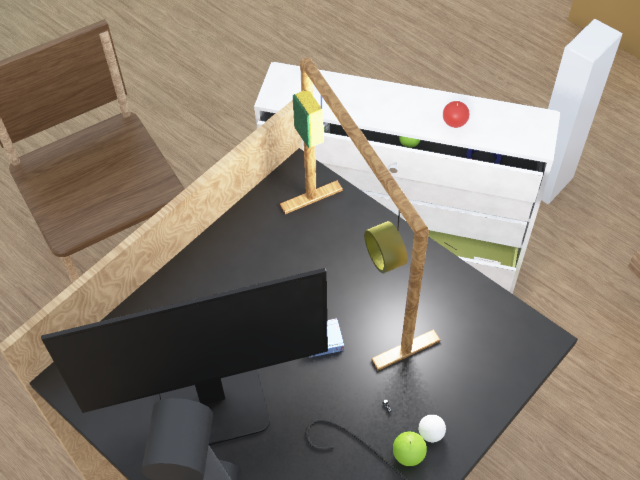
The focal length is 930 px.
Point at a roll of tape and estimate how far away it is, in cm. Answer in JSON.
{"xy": [385, 247], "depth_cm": 180.5}
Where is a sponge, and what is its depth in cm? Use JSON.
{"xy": [308, 118], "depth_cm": 196.2}
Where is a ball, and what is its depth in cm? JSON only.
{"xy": [432, 428], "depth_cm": 193.1}
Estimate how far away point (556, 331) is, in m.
2.114
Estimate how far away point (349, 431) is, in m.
1.981
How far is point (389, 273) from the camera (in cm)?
220.8
